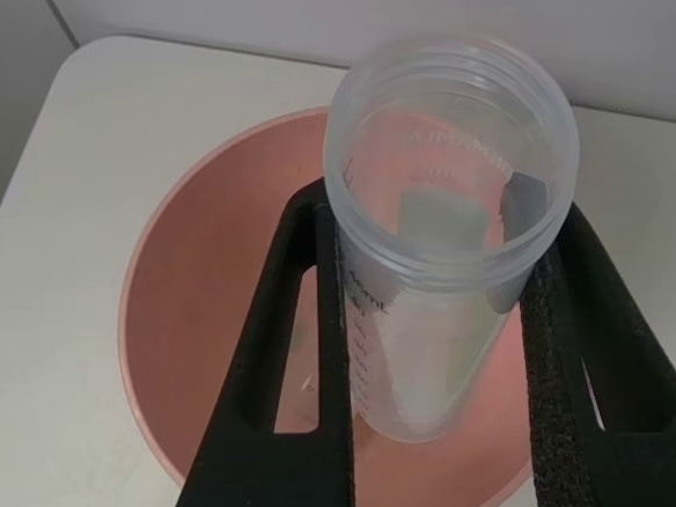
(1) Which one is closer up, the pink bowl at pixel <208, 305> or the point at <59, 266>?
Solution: pink bowl at pixel <208, 305>
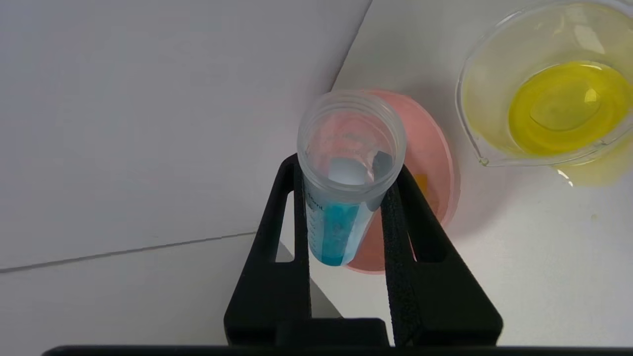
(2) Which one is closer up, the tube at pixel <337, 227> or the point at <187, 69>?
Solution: tube at pixel <337, 227>
